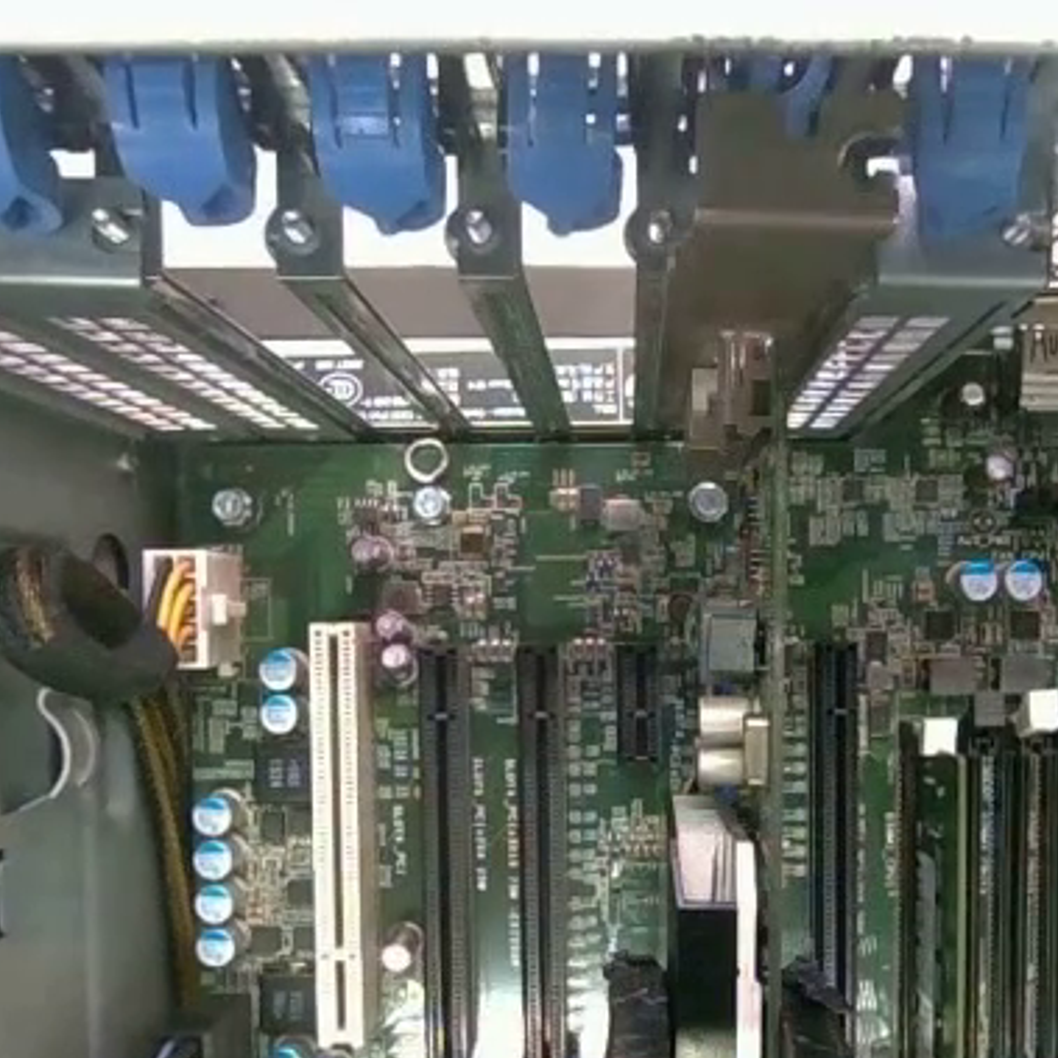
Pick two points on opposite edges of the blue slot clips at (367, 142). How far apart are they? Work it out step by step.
Actual size ≈ 1.2 cm
Edges: (315, 150), (434, 134)
Apparent size = √((434 - 315)² + (150 - 134)²) = 120 px
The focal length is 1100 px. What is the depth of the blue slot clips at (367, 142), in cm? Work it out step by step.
Depth = focal length × actual size / apparent size = 1100 × 1.2 / 120 = 11.0 cm
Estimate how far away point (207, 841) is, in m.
0.224
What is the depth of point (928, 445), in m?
0.234
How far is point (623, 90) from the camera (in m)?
0.118
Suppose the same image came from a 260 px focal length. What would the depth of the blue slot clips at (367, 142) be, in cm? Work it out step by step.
Depth = focal length × actual size / apparent size = 260 × 1.2 / 120 = 2.6 cm
